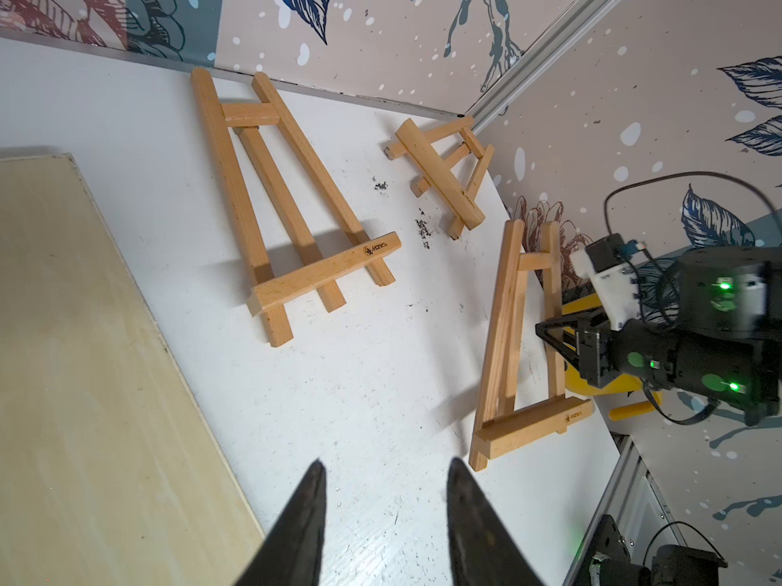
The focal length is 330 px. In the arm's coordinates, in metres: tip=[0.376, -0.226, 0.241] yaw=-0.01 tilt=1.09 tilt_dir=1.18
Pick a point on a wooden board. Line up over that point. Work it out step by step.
Wooden board: pixel (79, 485)
Where the gripper would land: (222, 477)
Gap right in the picture: about -0.080 m
Gap up in the picture: about -0.005 m
Picture right, in the arm's axes = (cos(yaw), sin(yaw)) = (cos(-0.01), sin(-0.01)) = (1.000, -0.010)
Picture up, in the arm's axes = (-sin(yaw), cos(yaw)) = (0.010, 1.000)
Move = gap right * picture right + gap up * picture up = -0.080 * (1.000, -0.010) + (-0.005) * (0.010, 1.000) = (-0.080, -0.004) m
Goal = tip + move = (0.376, -0.226) + (-0.080, -0.004) = (0.296, -0.230) m
Distance to move = sqrt((-0.080)^2 + (-0.004)^2) = 0.080 m
Lined up already (within 0.02 m)? 0.080 >= 0.02, so no
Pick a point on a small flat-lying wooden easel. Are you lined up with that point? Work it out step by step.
Small flat-lying wooden easel: pixel (242, 116)
Where the gripper would land: (222, 477)
Gap right in the picture: about -0.055 m (measured parallel to the ground, though from here the point appears right of the landing spot)
Gap up in the picture: about 0.316 m
Picture right, in the arm's axes = (cos(yaw), sin(yaw)) = (cos(-0.01), sin(-0.01)) = (1.000, -0.010)
Picture up, in the arm's axes = (-sin(yaw), cos(yaw)) = (0.010, 1.000)
Move = gap right * picture right + gap up * picture up = -0.055 * (1.000, -0.010) + 0.316 * (0.010, 1.000) = (-0.052, 0.317) m
Goal = tip + move = (0.376, -0.226) + (-0.052, 0.317) = (0.324, 0.091) m
Distance to move = sqrt((-0.052)^2 + 0.317^2) = 0.321 m
Lined up (within 0.02 m)? 0.321 >= 0.02, so no
